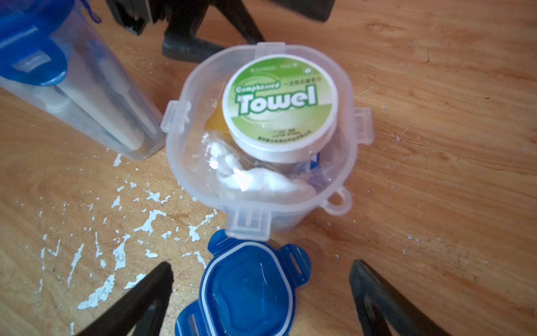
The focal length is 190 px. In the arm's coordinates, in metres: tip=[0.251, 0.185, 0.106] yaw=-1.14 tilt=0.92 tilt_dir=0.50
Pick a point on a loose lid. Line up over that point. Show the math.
Loose lid: pixel (247, 293)
Going straight down, the gripper lands at: (271, 267)
Offset right in the picture ≈ -0.021 m
Offset up in the picture ≈ -0.020 m
Picture right, in the arm's axes = (cos(yaw), sin(yaw)) = (cos(-1.14), sin(-1.14)) = (0.418, -0.909)
Picture up, in the arm's axes = (-sin(yaw), cos(yaw)) = (0.909, 0.418)
Move = offset right · picture right + offset up · picture up = -0.021 · (0.418, -0.909) + (-0.020) · (0.909, 0.418) = (-0.027, 0.011) m
Goal = tip + move = (0.251, 0.185) + (-0.027, 0.011) = (0.224, 0.196) m
Distance to move = √((-0.027)² + 0.011²) = 0.029 m
Lined up before moving (within 0.02 m)? 0.029 ≥ 0.02, so no
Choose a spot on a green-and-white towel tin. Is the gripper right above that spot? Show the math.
Green-and-white towel tin: pixel (280, 107)
Going straight down, the gripper lands at: (271, 267)
Offset right in the picture ≈ 0.011 m
Offset up in the picture ≈ 0.067 m
Picture right, in the arm's axes = (cos(yaw), sin(yaw)) = (cos(-1.14), sin(-1.14)) = (0.418, -0.909)
Picture up, in the arm's axes = (-sin(yaw), cos(yaw)) = (0.909, 0.418)
Move = offset right · picture right + offset up · picture up = 0.011 · (0.418, -0.909) + 0.067 · (0.909, 0.418) = (0.066, 0.018) m
Goal = tip + move = (0.251, 0.185) + (0.066, 0.018) = (0.317, 0.203) m
Distance to move = √(0.066² + 0.018²) = 0.068 m
Lined up (within 0.02 m)? 0.068 ≥ 0.02, so no
